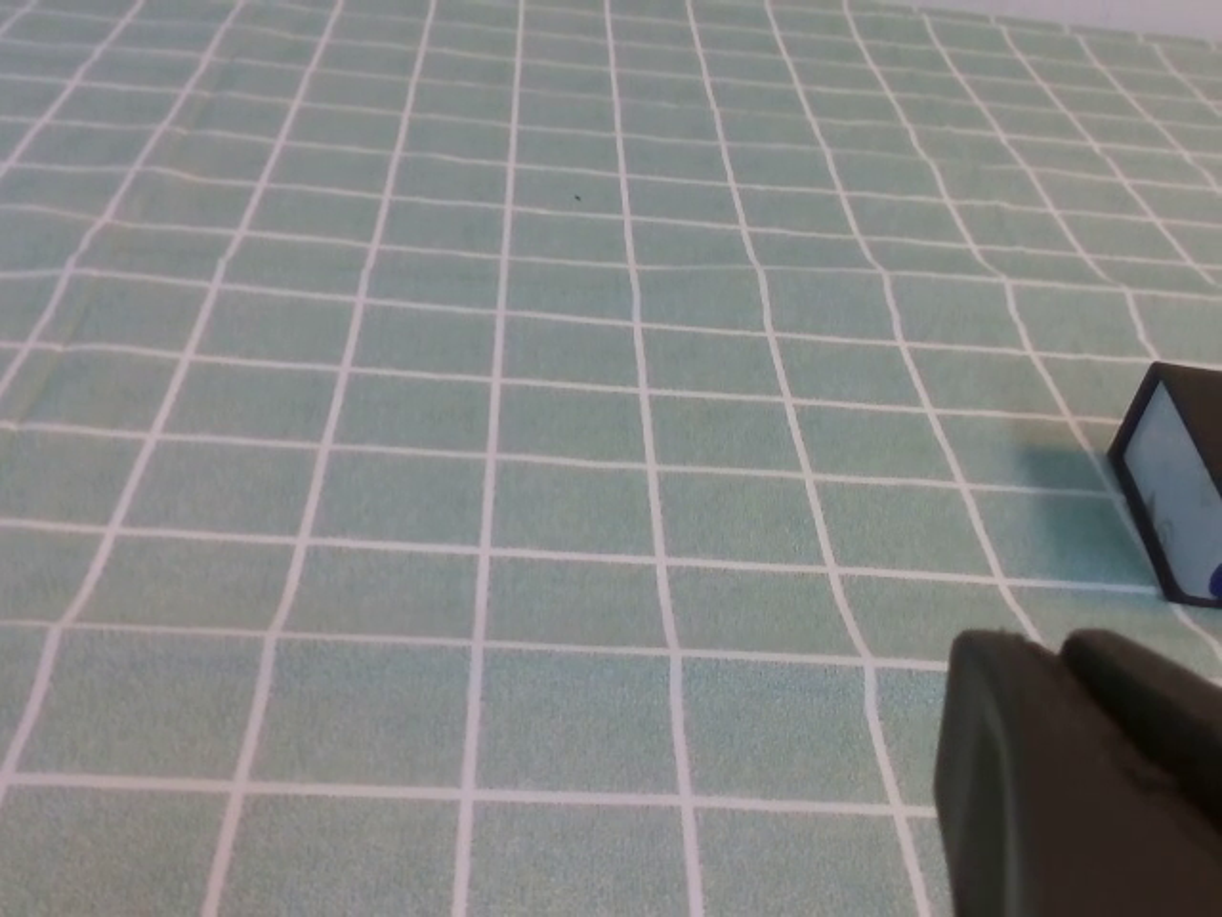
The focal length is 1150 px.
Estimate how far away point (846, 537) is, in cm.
33.4
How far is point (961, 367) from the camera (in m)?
0.411
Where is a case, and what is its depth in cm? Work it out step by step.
Pixel: (1175, 488)
Opposite edges: (1163, 363), (1163, 595)
Apparent span = 595 − 363 = 232 px
Actual span ≈ 7.2 cm
Distance = focal length × actual span / apparent span = 1150 × 7.2 / 232 = 35.7 cm
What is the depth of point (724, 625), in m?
0.302
